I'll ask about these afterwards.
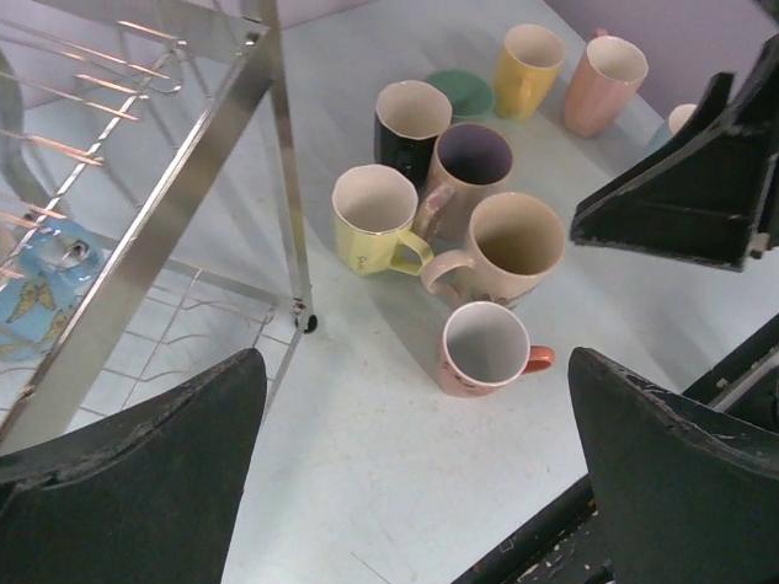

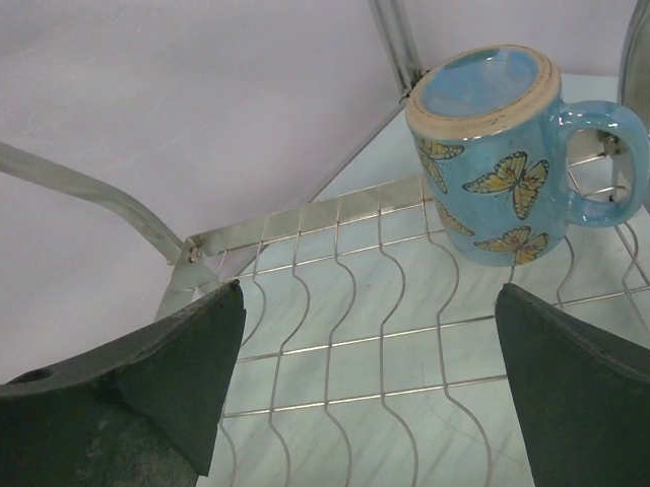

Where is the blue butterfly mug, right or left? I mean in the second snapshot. right
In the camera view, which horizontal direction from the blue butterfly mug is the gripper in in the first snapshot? right
